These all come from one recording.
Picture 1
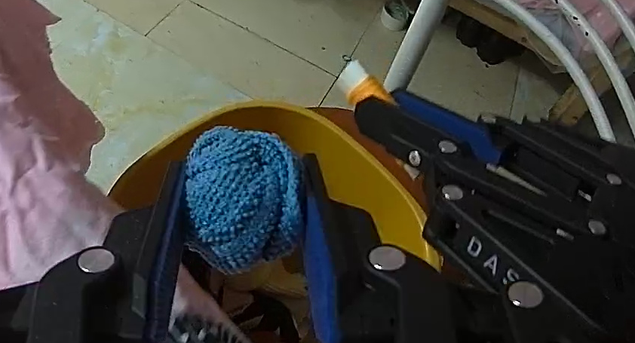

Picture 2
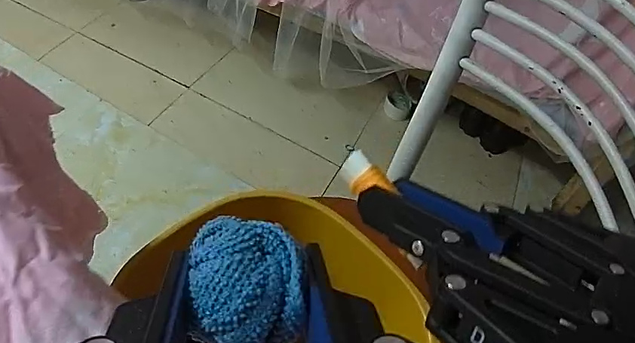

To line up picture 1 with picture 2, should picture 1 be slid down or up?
down
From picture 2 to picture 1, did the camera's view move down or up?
down
